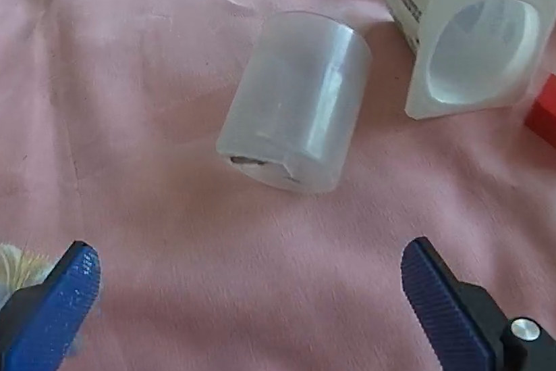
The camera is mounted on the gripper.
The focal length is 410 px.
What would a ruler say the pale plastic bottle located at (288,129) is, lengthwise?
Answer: It measures roughly 69 mm.
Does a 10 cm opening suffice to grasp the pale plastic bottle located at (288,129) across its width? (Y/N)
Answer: Y.
